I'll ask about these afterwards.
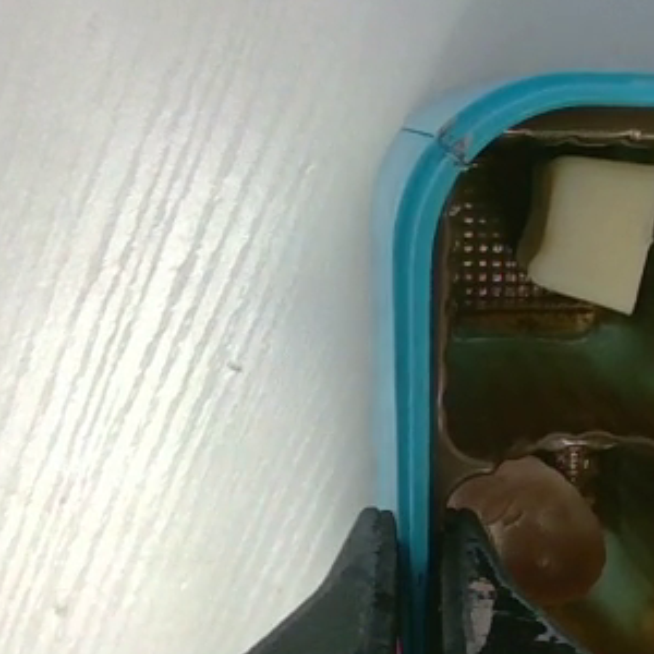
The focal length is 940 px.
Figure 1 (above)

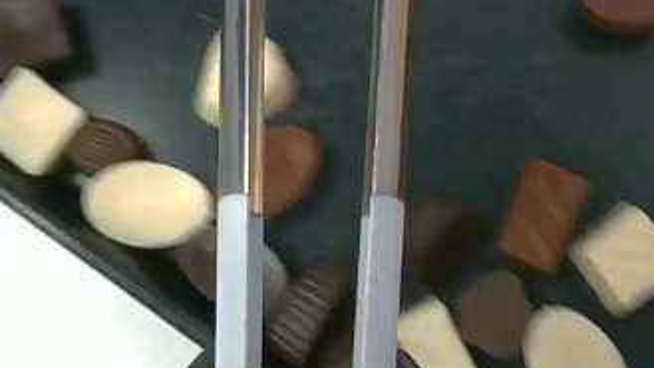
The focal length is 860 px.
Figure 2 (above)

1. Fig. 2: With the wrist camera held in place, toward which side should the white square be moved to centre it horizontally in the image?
right
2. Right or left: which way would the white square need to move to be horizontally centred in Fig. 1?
left
